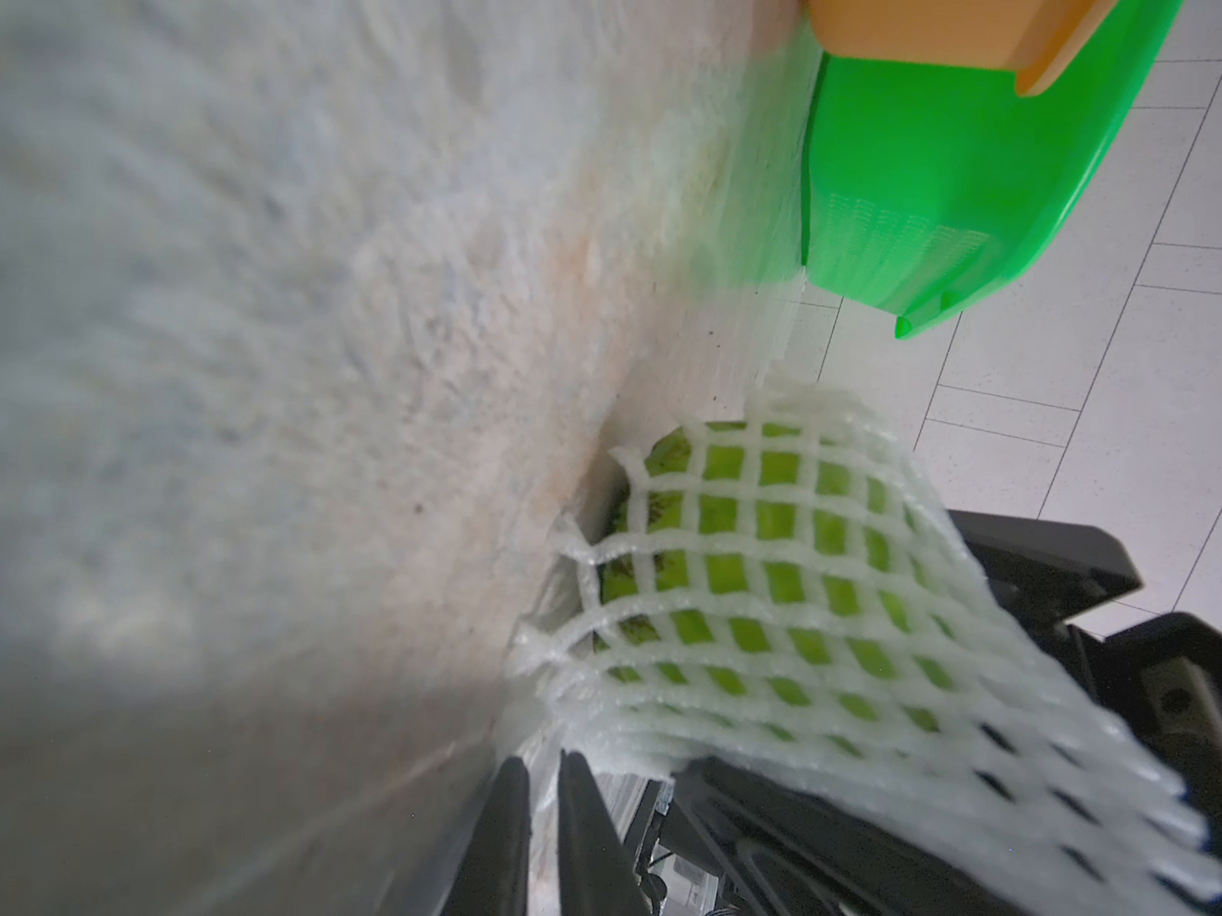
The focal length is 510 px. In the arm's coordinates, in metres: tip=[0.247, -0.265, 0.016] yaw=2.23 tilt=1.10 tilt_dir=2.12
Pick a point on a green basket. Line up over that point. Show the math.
Green basket: at (949, 168)
Spot straight below the gripper: (520, 754)
Error right in the image ≈ 0.231 m
Error up in the image ≈ 0.081 m
Image right, in the arm's axes = (cos(yaw), sin(yaw)) = (cos(2.23), sin(2.23)) = (-0.612, 0.790)
Image up, in the arm's axes = (-sin(yaw), cos(yaw)) = (-0.790, -0.612)
Move = error right × image right + error up × image up = 0.231 × (-0.612, 0.790) + 0.081 × (-0.790, -0.612) = (-0.205, 0.133) m
Goal = tip + move = (0.247, -0.265) + (-0.205, 0.133) = (0.042, -0.132) m
Length of the move = √((-0.205)² + 0.133²) = 0.244 m
Lined up before moving (within 0.02 m)? 0.244 ≥ 0.02, so no
